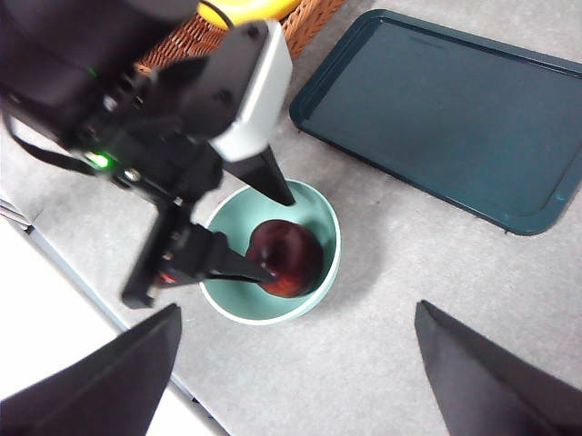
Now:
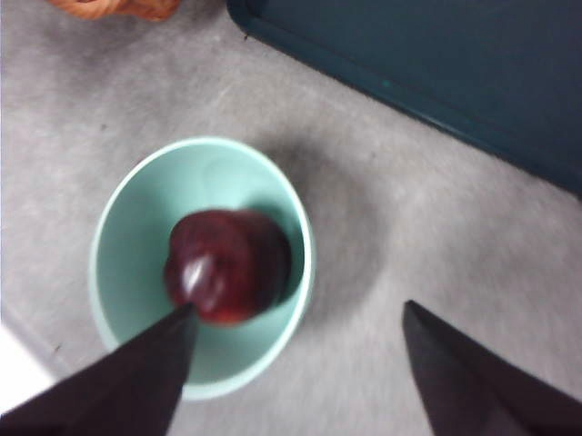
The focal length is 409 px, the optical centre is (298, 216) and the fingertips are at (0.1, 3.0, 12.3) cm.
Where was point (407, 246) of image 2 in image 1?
[398, 256]
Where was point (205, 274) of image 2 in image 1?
[274, 253]
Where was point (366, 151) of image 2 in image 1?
[373, 199]
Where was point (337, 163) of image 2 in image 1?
[354, 206]
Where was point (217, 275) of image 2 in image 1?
[282, 254]
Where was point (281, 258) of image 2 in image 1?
[318, 257]
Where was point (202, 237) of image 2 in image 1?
[273, 232]
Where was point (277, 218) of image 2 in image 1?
[316, 235]
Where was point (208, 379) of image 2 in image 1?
[265, 317]
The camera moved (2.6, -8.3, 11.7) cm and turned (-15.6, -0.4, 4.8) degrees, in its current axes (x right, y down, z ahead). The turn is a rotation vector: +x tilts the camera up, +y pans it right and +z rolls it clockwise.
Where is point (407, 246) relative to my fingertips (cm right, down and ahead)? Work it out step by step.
Same point in image 1: (398, 256)
Lens distortion: small
Corrected for the turn = (398, 256) rotated by (15.6, 0.4, -4.8) degrees = (401, 135)
Shift in y = 135 − 246 = -111 px
Pixels from centre = 135 − 216 = -81 px
Depth = (focal length × move down − pixels from centre × move ahead) / shift = (409 × (-8.3) − (-81) × 11.7) / (-111) = (-3394.7 − (-947.7)) / (-111) = -2447 / (-111) = 22.0 cm
Right of the camera = (x − centre x) × depth / focal length = (407 − 298) × 22.0 / 409 = 5.9 cm
Down from the camera = (y − centre y) × depth / focal length = (246 − 216) × 22.0 / 409 = 1.6 cm
Offset = (right, down, depth) − fingertips = (5.9, 1.6, 22.0) − (0.1, 3.0, 12.3) = (5.8, -1.4, 9.7) cm
Between the fingers? no
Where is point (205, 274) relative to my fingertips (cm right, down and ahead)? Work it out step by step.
Same point in image 1: (274, 253)
Lens distortion: small
Corrected for the turn = (274, 253) rotated by (15.6, 0.4, -4.8) degrees = (275, 143)
Shift in y = 143 − 274 = -131 px
Pixels from centre = 143 − 216 = -73 px
Depth = (focal length × move down − pixels from centre × move ahead) / shift = (409 × (-8.3) − (-73) × 11.7) / (-131) = (-3394.7 − (-854.1)) / (-131) = -2540.6 / (-131) = 19.4 cm
Right of the camera = (x − centre x) × depth / focal length = (205 − 298) × 19.4 / 409 = -4.4 cm
Down from the camera = (y − centre y) × depth / focal length = (274 − 216) × 19.4 / 409 = 2.8 cm
Offset = (right, down, depth) − fingertips = (-4.4, 2.8, 19.4) − (0.1, 3.0, 12.3) = (-4.5, -0.2, 7.1) cm
Between the fingers? no
